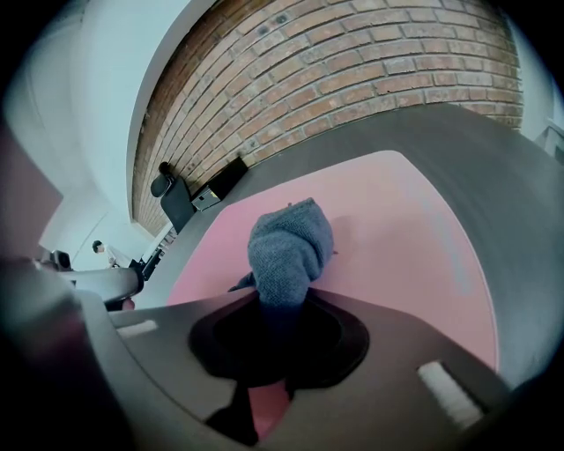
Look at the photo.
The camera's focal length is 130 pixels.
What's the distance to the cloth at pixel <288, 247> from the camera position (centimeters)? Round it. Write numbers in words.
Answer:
Nine centimetres
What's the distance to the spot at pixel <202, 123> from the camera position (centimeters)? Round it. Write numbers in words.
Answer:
Fifty-one centimetres
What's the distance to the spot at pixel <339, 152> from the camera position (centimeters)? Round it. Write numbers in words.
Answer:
Twenty-six centimetres
